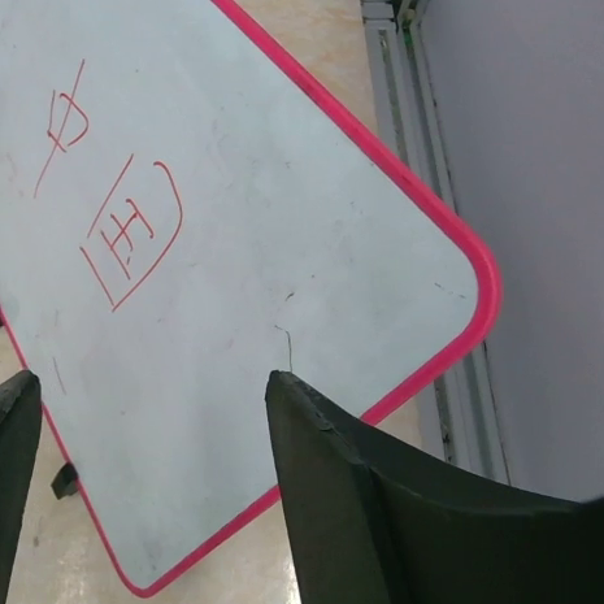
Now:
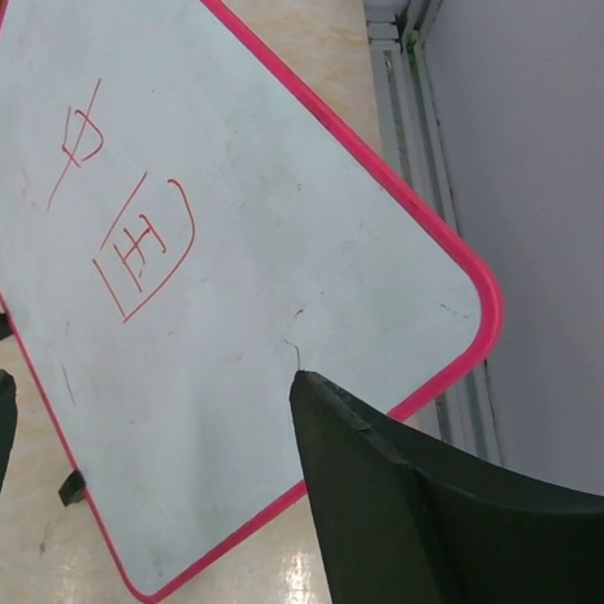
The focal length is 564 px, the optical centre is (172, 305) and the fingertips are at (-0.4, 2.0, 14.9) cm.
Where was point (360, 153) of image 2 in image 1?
[352, 130]
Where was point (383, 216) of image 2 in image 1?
[376, 194]
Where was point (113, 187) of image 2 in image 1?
[99, 172]
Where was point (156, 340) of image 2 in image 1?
[145, 328]
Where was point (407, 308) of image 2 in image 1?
[401, 289]
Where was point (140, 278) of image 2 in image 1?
[128, 265]
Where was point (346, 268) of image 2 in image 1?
[337, 249]
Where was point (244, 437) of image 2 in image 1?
[236, 425]
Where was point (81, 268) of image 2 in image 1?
[69, 256]
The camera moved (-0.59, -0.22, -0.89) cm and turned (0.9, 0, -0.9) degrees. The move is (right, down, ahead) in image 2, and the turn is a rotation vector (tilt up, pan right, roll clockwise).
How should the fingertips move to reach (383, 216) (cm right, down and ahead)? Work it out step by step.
Match in image 1: (376, 194)
Lens distortion: small, but the parallax is too slight for a reliable depth
Depth by eye ≈ 21.3 cm
Right of the camera = (x - centre x) * depth / focal length = (383 - 172) * 21.3 / 564 = 8.0 cm
Down from the camera = (y - centre y) * depth / focal length = (216 - 305) * 21.3 / 564 = -3.4 cm
From the fingertips = (right, down, depth) - fingertips = (8.0, -3.4, 21.3) - (-0.4, 2.0, 14.9) = (8.4, -5.4, 6.4) cm
Is that point where the fingertips would close? no
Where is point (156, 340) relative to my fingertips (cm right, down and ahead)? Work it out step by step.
Match in image 1: (145, 328)
Lens distortion: small
Corrected for the turn = (145, 328) rotated by (-0.9, 0, 0.9) degrees = (145, 336)
Disparity in x = 145 - 156 = -11 px
Pixels from centre = 145 - 172 = -27 px
Depth = (focal length * move right - pixels from centre * move ahead) / disparity = (564 * (-0.59) - (-27) * (-0.89)) / (-11) = (-332.76 - 24.03) / (-11) = -356.79 / (-11) = 32.4 cm
Right of the camera = (x - centre x) * depth / focal length = (156 - 172) * 32.4 / 564 = -0.9 cm
Down from the camera = (y - centre y) * depth / focal length = (340 - 305) * 32.4 / 564 = 2.0 cm
From the fingertips = (right, down, depth) - fingertips = (-0.9, 2.0, 32.4) - (-0.4, 2.0, 14.9) = (-0.5, 0.0, 17.5) cm
Is that point where the fingertips would close? no
